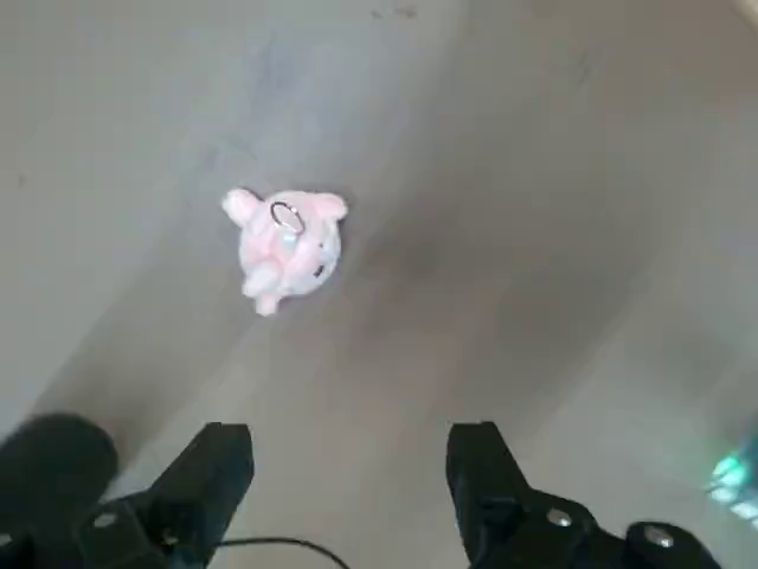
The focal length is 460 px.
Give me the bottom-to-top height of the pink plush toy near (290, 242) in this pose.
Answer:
9 centimetres
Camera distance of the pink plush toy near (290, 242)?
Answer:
31 centimetres
